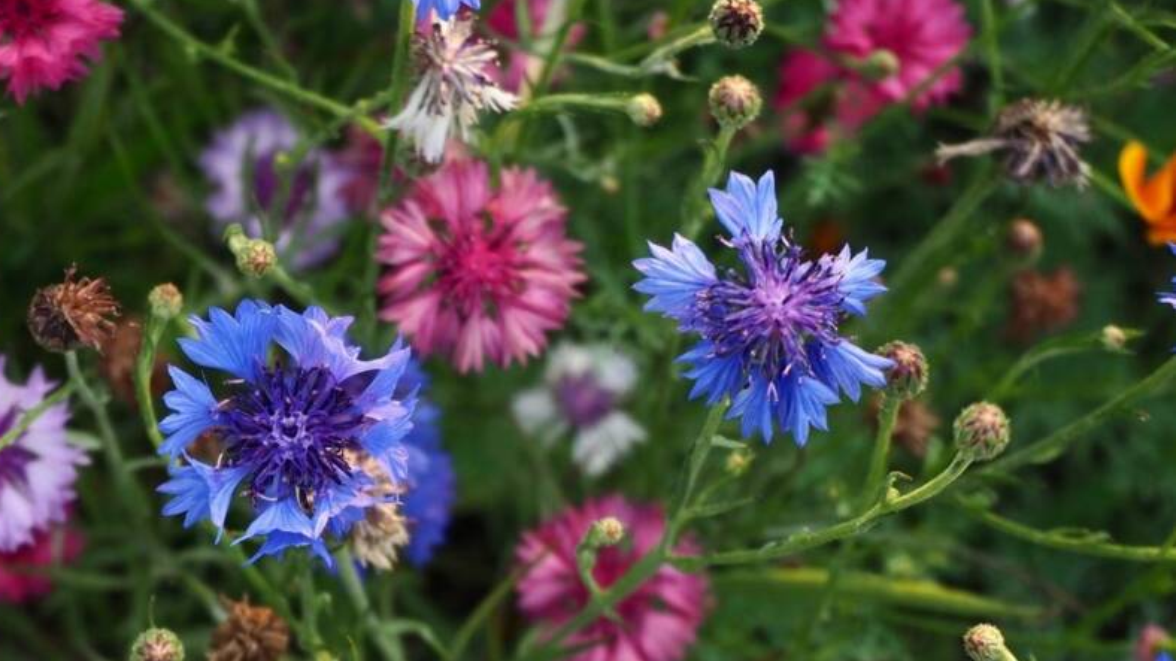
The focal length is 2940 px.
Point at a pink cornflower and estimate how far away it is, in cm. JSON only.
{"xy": [478, 264], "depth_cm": 55.9}
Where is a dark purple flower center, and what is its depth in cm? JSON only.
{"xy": [293, 431], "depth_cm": 50.1}
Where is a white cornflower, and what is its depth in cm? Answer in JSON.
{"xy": [449, 87], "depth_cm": 52.9}
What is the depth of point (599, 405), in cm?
66.5
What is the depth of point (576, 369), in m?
0.670
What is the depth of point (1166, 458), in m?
0.705
